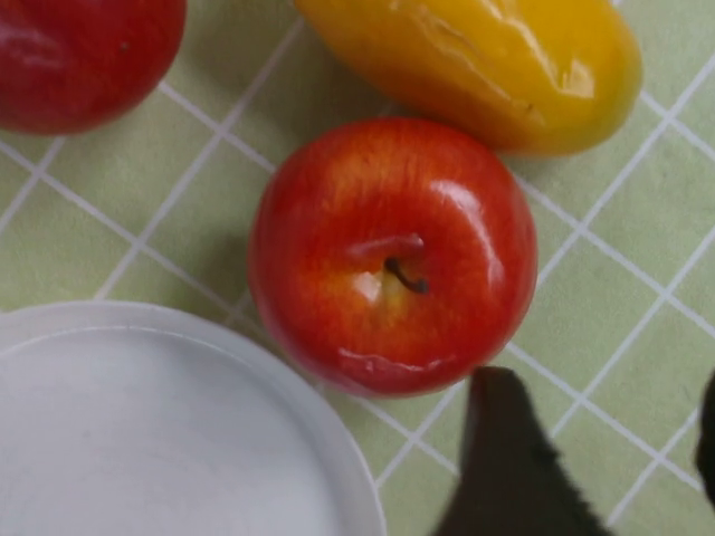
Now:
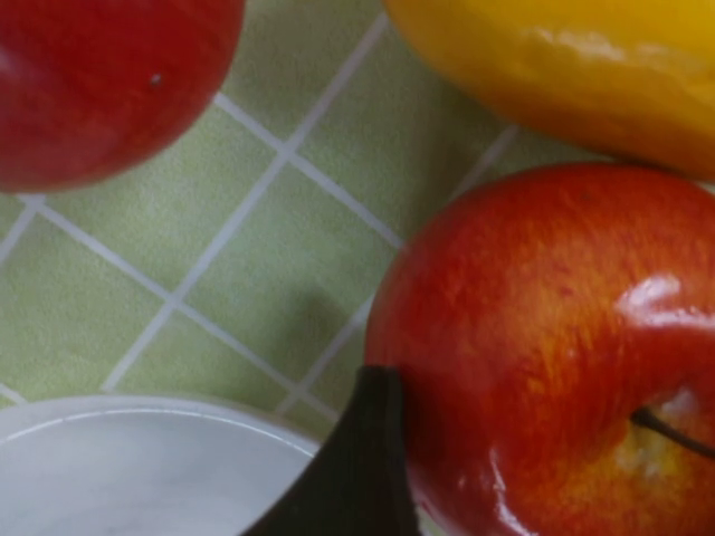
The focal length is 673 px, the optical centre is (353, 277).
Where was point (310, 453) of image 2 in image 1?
[242, 358]
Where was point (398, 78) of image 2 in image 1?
[298, 78]
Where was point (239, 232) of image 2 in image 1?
[188, 190]
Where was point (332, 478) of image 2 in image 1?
on the gripper
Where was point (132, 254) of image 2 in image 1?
[108, 207]
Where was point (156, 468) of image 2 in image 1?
[123, 377]
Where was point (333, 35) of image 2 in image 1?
[252, 49]
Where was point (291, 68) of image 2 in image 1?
[223, 72]
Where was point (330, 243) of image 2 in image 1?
[255, 198]
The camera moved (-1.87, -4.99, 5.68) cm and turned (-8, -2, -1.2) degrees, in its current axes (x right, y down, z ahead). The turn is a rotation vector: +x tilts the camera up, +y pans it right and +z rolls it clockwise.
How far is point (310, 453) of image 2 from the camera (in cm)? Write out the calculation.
In image 1: (242, 358)
Lens distortion: small
With the camera's turn undone = (242, 358) rotated by (8, 2, 1.2) degrees = (266, 261)
Shift in y = 261 - 453 = -192 px
Pixels from centre = 261 - 277 = -16 px
Depth = (focal length × move down - pixels from centre × move ahead) / shift = (673 × (-4.99) - (-16) × 5.68) / (-192) = (-3358.27 - (-90.88)) / (-192) = -3267.39 / (-192) = 17.0 cm
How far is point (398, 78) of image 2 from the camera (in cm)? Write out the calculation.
In image 1: (298, 78)
Lens distortion: small
With the camera's turn undone = (298, 78) rotated by (8, 2, 1.2) degrees = (325, -30)
Shift in y = -30 - 78 = -108 px
Pixels from centre = -30 - 277 = -307 px
Depth = (focal length × move down - pixels from centre × move ahead) / shift = (673 × (-4.99) - (-307) × 5.68) / (-108) = (-3358.27 - (-1743.76)) / (-108) = -1614.51 / (-108) = 14.9 cm
